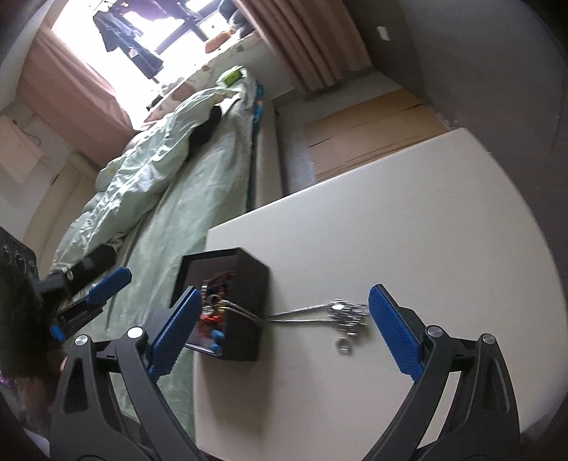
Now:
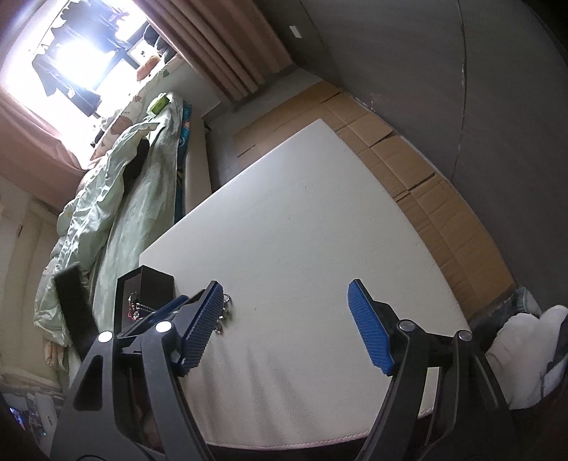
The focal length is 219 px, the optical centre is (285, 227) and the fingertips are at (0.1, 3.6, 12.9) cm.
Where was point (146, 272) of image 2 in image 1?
[242, 256]
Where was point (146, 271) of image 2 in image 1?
[242, 255]
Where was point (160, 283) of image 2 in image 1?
[257, 273]
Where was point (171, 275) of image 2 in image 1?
[266, 266]
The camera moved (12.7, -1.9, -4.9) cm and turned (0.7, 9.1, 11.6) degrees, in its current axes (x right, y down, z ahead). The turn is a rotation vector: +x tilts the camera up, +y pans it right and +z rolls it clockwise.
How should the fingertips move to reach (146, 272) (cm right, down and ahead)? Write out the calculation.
Same point in image 1: (242, 256)
Lens distortion: too large to triangulate
Depth by eye ≈ 26.1 cm
Right of the camera ≈ -19.8 cm
Down from the camera ≈ 6.4 cm
Offset = (right, down, depth) - fingertips = (-19.8, 6.4, 26.1) - (0.1, 3.6, 12.9) = (-19.9, 2.8, 13.2) cm
Between the fingers? no
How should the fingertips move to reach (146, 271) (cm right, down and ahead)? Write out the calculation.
Same point in image 1: (242, 255)
Lens distortion: too large to triangulate
Depth by eye ≈ 26.2 cm
Right of the camera ≈ -19.8 cm
Down from the camera ≈ 6.3 cm
Offset = (right, down, depth) - fingertips = (-19.8, 6.3, 26.2) - (0.1, 3.6, 12.9) = (-19.9, 2.7, 13.3) cm
Between the fingers? no
